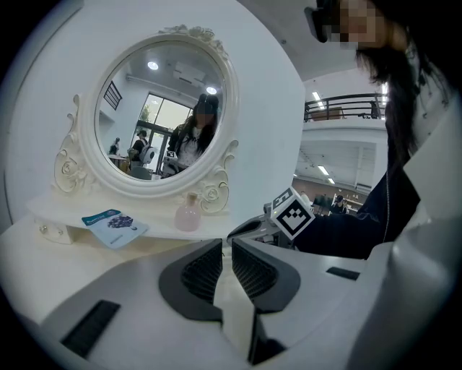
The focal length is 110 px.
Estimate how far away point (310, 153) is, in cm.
325.4
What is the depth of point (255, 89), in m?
0.415
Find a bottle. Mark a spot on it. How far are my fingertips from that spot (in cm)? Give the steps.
Where the fingertips would meet: pixel (236, 235), depth ≈ 11.0 cm
Bottle: pixel (188, 214), depth ≈ 29.4 cm
Ahead = object depth − fingertip depth = 29.4 − 11.0 = 18.4 cm
Right of the fingertips ≈ -12.4 cm
Down from the fingertips ≈ 3.0 cm
Total distance = √(ahead² + right² + down²) = √(18.4² + (-12.4)² + 3.0²) = 22.4 cm
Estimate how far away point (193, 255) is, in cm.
6.5
